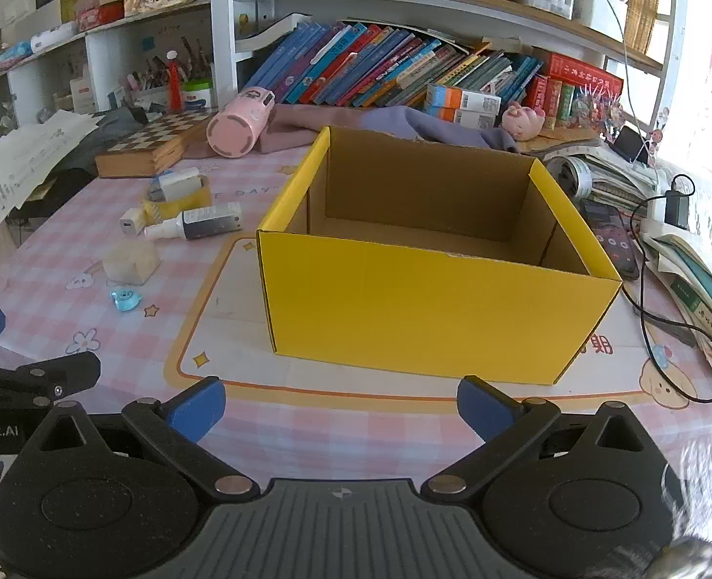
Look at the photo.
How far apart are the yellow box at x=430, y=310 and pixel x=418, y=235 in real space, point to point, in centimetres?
21.4 cm
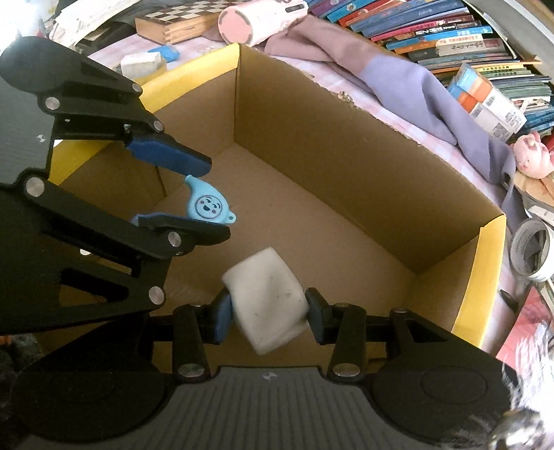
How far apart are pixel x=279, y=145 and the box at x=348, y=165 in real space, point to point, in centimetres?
6.9 cm
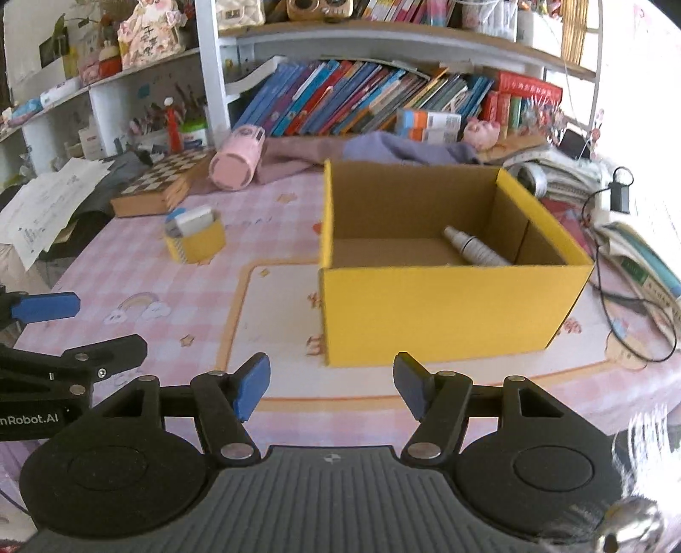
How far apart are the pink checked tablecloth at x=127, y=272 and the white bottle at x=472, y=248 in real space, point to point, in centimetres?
49.1 cm
